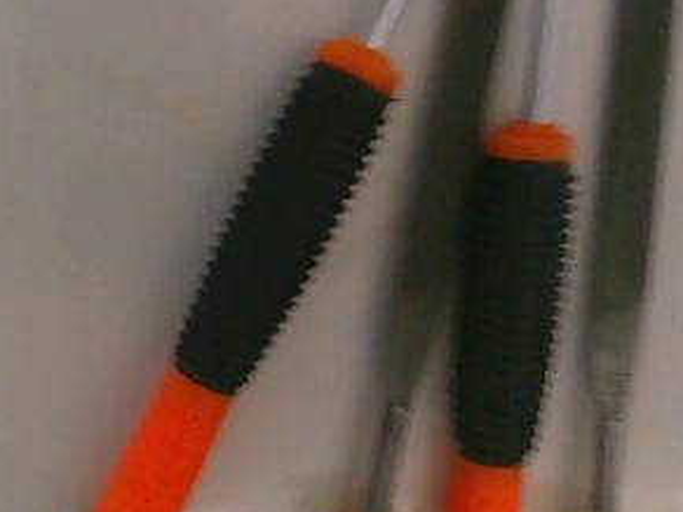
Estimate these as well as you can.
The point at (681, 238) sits 0.140 m from the camera.
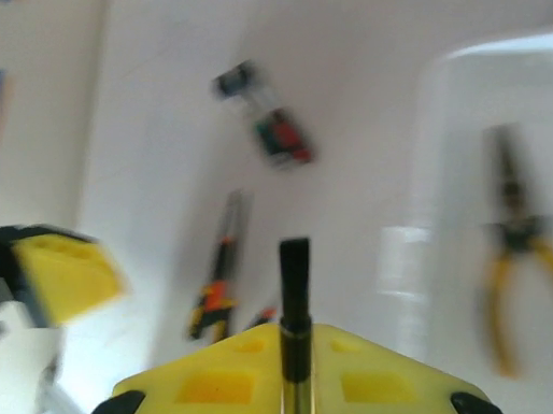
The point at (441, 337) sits 0.300 m from the camera.
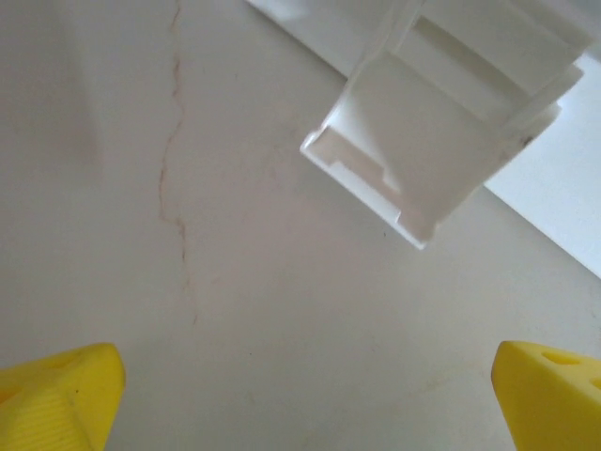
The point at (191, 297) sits 0.119 m from the camera.
